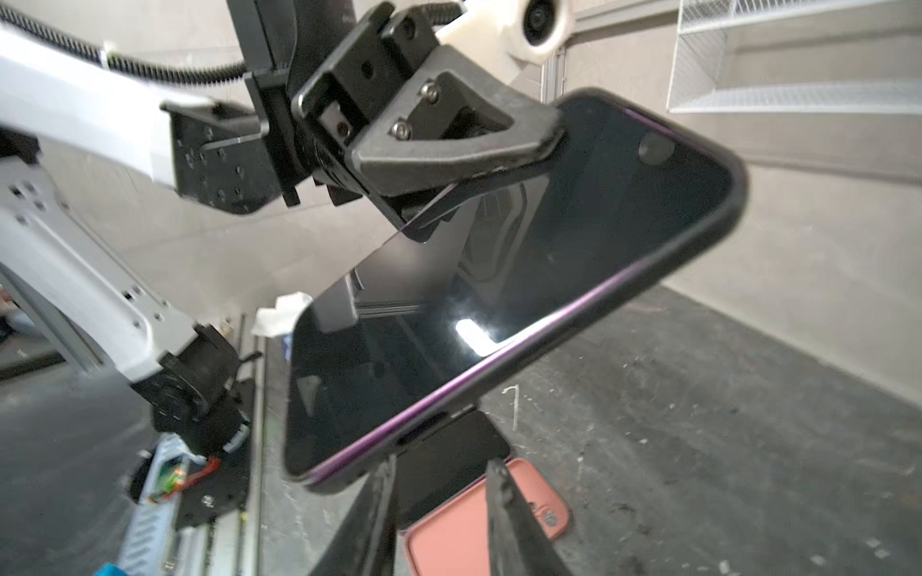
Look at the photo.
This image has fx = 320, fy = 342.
If we only count the gripper's forward direction, how far is the dark phone case at column 641, row 274 from the fingertips?
Answer: 0.5 centimetres.
how far ahead of the gripper tips is the black phone at column 545, row 241 along its axis
Answer: 2.7 centimetres.
For alignment with the dark phone case at column 641, row 274, how much vertical motion in the tool frame does the gripper need?
a) down: 5.7 centimetres
b) up: 5.7 centimetres
Answer: b
In this wrist-cam shot, is the black phone at column 545, row 241 on the left or the right side of the fingers?
a) right
b) left
Answer: a
Estimate how far the dark phone case at column 641, row 274 sits to the left or right of the gripper tips.
a) right: 4.5 centimetres
b) left: 4.5 centimetres
Answer: a
